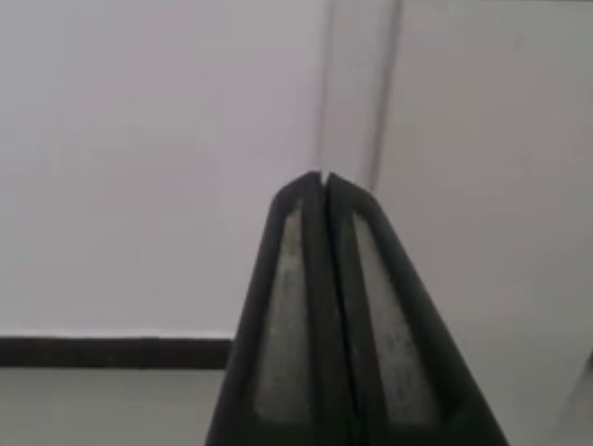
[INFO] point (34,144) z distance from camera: 770 millimeters
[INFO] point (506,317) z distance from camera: 613 millimeters
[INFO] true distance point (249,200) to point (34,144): 239 millimeters
